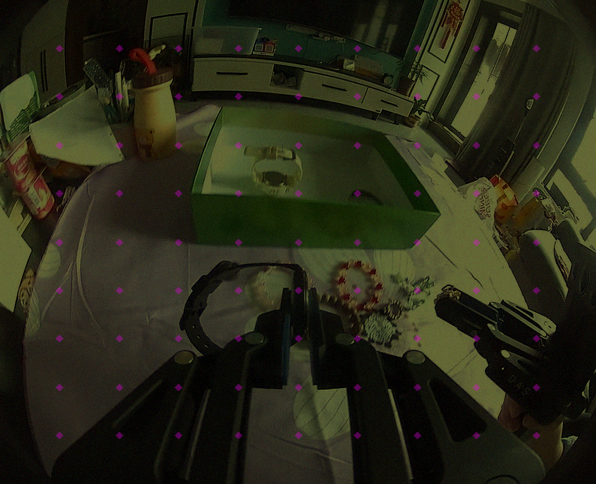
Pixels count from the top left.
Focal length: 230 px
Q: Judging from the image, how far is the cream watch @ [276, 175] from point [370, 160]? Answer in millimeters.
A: 208 mm
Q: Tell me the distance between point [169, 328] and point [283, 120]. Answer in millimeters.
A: 323 mm
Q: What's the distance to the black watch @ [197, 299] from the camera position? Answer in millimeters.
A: 130 mm
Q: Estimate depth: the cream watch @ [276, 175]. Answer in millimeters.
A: 296 mm
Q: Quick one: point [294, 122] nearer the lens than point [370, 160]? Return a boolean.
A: true
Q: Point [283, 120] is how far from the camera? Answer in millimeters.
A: 328 mm
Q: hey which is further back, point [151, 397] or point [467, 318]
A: point [467, 318]
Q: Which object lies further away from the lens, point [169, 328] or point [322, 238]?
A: point [322, 238]
